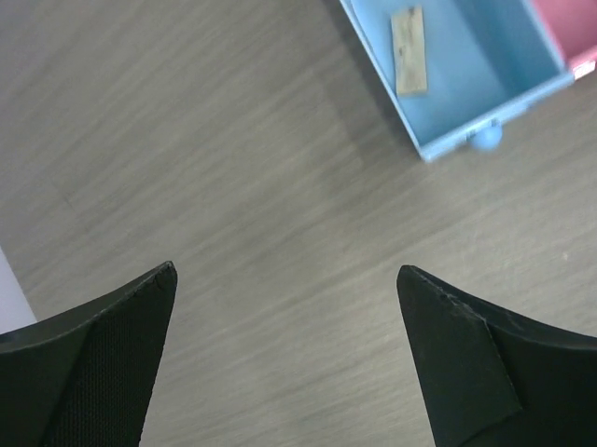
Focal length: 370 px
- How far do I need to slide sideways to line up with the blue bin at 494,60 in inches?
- Right: 5.2 in.
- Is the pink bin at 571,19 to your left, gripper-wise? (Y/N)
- N.
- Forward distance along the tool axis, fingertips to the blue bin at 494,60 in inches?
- 6.0 in.
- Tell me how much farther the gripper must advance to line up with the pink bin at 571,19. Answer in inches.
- 6.2 in.
